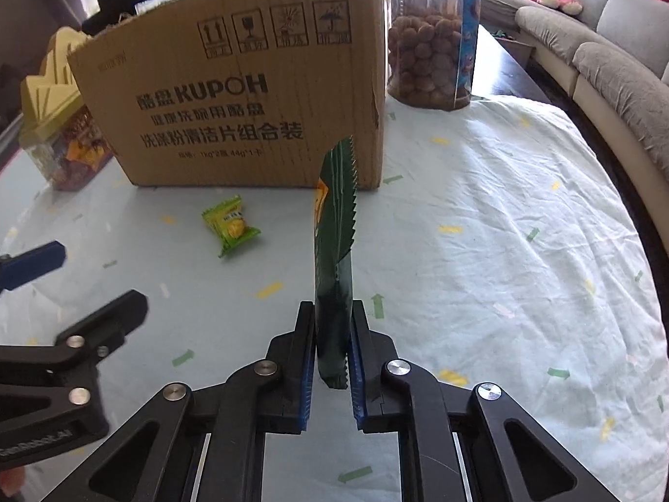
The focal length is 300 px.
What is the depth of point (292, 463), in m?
0.11
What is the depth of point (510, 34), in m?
1.22
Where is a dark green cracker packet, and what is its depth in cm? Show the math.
Pixel: (334, 243)
Opposite edges: (314, 262), (350, 263)
Span in pixels = sqrt((350 - 314)^2 + (263 - 262)^2) = 36 px
Real span ≈ 1.1 cm
Distance from the camera = focal length * real span / span in pixels = 300 * 1.1 / 36 = 9.2 cm
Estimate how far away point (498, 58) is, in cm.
40.5
